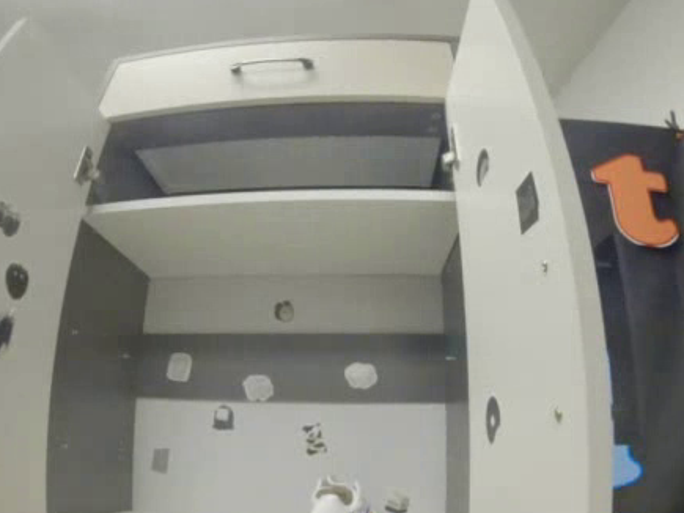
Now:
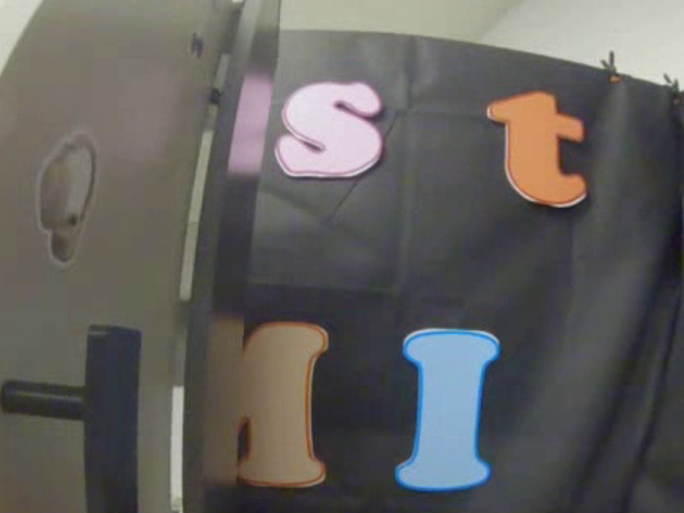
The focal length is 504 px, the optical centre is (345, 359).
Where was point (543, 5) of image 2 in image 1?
[597, 73]
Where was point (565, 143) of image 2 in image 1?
[655, 195]
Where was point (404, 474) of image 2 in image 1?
hidden
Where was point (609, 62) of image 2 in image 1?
[671, 120]
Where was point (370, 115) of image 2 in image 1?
hidden
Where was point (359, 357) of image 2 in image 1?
hidden
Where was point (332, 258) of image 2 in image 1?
hidden
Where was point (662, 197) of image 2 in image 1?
out of view
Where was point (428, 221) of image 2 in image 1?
hidden
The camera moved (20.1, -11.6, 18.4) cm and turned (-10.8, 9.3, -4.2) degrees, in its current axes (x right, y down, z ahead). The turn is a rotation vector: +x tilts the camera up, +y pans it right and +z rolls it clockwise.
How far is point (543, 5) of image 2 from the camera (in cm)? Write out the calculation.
In image 1: (597, 73)
Lens distortion: too large to triangulate
Depth ≈ 139.5 cm
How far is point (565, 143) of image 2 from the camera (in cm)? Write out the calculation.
In image 1: (655, 195)
Lens distortion: too large to triangulate
Depth ≈ 86.4 cm
